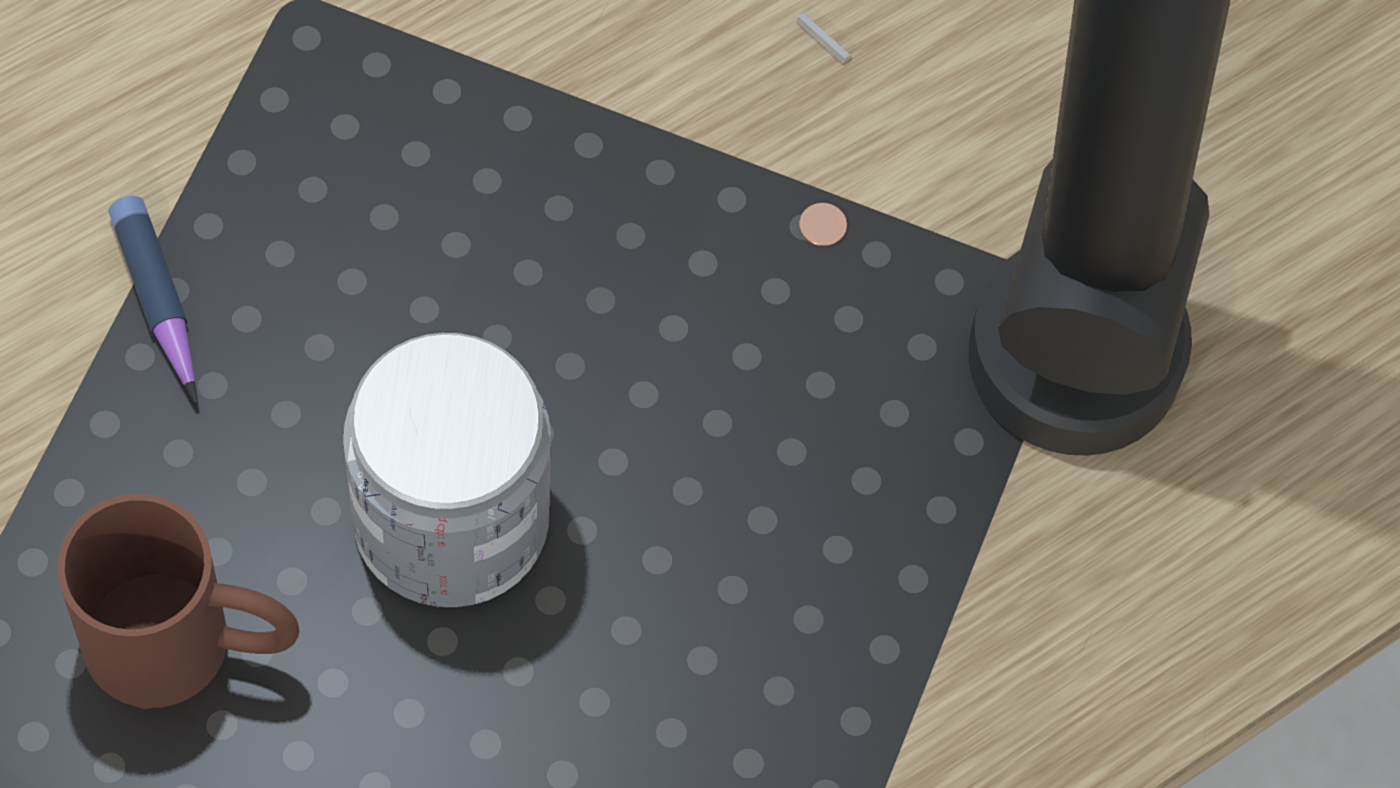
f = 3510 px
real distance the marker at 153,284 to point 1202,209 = 1.6ft
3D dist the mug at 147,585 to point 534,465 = 0.7ft
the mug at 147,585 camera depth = 5.2ft
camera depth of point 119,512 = 5.0ft
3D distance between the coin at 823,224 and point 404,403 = 0.9ft
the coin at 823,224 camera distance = 5.5ft
